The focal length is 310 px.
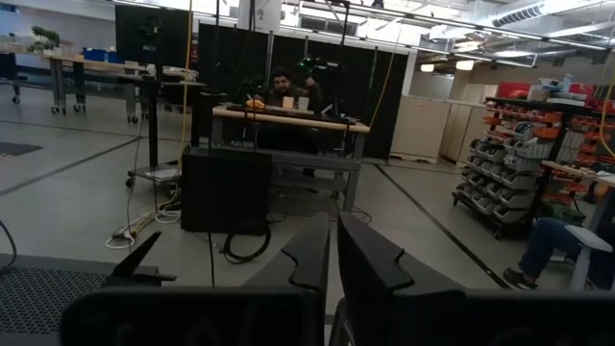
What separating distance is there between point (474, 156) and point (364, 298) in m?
3.879

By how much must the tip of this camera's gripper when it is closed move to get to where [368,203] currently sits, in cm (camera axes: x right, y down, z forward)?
(56.5, 24.9, 293.9)

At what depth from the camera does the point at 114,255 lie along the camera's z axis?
166.0cm

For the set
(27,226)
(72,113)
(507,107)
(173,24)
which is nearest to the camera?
(27,226)

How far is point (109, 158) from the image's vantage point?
3088mm

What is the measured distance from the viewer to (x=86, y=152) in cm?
311.6

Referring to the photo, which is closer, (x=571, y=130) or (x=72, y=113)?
(x=571, y=130)

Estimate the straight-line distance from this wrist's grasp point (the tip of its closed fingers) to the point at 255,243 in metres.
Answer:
2.034

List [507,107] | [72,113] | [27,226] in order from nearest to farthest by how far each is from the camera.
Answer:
[27,226]
[507,107]
[72,113]

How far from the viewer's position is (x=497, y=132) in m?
3.216

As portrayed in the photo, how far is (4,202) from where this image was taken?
2021 mm

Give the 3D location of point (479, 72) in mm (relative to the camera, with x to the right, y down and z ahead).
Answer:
(2839, -1733, 5176)

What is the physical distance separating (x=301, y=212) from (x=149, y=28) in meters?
1.792

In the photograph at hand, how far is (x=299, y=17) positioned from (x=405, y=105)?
2.053 metres

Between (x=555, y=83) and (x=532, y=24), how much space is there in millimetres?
2665

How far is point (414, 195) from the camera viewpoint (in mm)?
3449

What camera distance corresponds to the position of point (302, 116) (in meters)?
2.567

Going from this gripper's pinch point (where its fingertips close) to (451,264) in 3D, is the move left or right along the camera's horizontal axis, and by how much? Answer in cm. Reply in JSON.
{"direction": "right", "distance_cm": 97.3}

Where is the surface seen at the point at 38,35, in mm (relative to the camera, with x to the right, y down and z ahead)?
(-3780, -1965, 4300)

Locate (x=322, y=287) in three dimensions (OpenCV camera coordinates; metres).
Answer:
(0.002, 0.022, 0.061)

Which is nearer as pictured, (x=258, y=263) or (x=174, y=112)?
(x=258, y=263)

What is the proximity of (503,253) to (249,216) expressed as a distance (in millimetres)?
2003

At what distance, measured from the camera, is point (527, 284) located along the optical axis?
6.470ft

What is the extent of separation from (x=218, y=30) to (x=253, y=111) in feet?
5.561

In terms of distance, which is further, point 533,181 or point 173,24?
point 533,181

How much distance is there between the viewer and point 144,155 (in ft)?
10.600

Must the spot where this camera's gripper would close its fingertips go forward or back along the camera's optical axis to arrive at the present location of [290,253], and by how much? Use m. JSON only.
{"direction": "back", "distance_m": 0.036}
